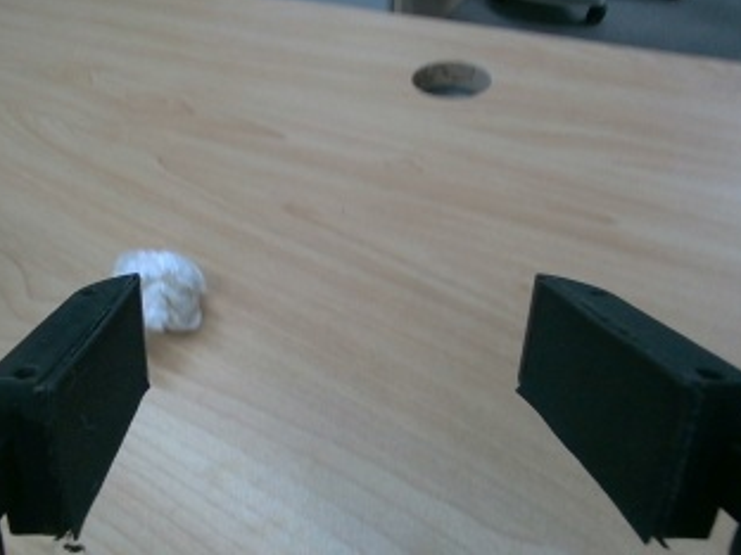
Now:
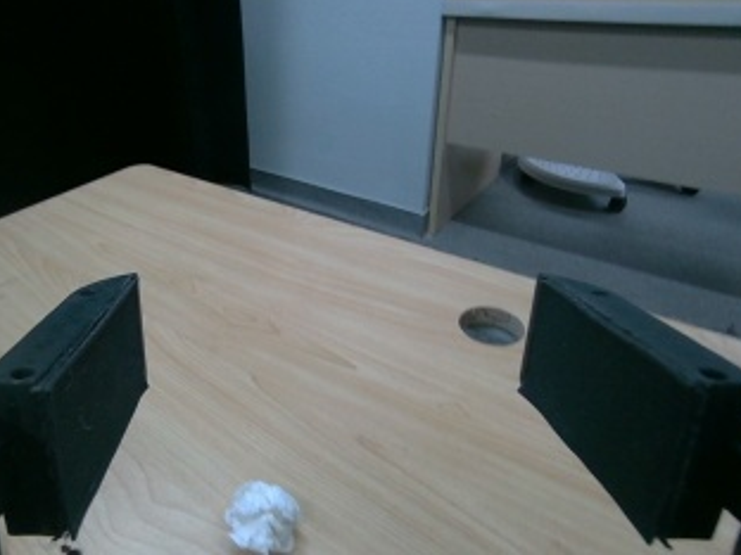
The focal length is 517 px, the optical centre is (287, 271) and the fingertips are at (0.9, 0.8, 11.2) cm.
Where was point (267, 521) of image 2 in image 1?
[159, 291]
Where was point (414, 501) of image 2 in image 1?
[353, 262]
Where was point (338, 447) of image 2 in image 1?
[261, 217]
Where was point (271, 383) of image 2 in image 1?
[182, 162]
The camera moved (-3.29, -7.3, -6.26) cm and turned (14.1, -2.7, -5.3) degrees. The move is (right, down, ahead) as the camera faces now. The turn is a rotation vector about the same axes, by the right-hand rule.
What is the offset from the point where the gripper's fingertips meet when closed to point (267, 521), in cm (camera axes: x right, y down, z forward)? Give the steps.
In image 1: (159, 291)
Lens distortion: small
With the camera's turn undone = (159, 291) rotated by (-14.1, 2.7, 5.3) degrees = (173, 410)
Disparity in y = 410 - 521 = -111 px
Pixels from centre = 410 - 271 = 139 px
Depth = (focal length × move down - pixels from centre × move ahead) / disparity = (517 × (-7.3) - 139 × (-6.26)) / (-111) = (-3774.1 - (-870.14)) / (-111) = -2903.96 / (-111) = 26.2 cm
Right of the camera = (x - centre x) × depth / focal length = (267 - 287) × 26.2 / 517 = -1.0 cm
Down from the camera = (y - centre y) × depth / focal length = (521 - 271) × 26.2 / 517 = 12.7 cm
From the fingertips = (right, down, depth) - fingertips = (-1.0, 12.7, 26.2) - (0.9, 0.8, 11.2) = (-1.9, 11.9, 15.0) cm
Would closing now pinch that exact spot? no
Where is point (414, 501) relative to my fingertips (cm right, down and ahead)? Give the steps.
In image 1: (353, 262)
Lens distortion: small
With the camera's turn undone = (353, 262) rotated by (-14.1, 2.7, 5.3) degrees = (375, 399)
Disparity in y = 399 - 501 = -102 px
Pixels from centre = 399 - 271 = 128 px
Depth = (focal length × move down - pixels from centre × move ahead) / disparity = (517 × (-7.3) - 128 × (-6.26)) / (-102) = (-3774.1 - (-801.28)) / (-102) = -2972.82 / (-102) = 29.1 cm
Right of the camera ≈ 7.2 cm
Down from the camera ≈ 13.1 cm
From the fingertips = (right, down, depth) - fingertips = (7.2, 13.1, 29.1) - (0.9, 0.8, 11.2) = (6.3, 12.3, 17.9) cm
Would closing now pinch that exact spot? no
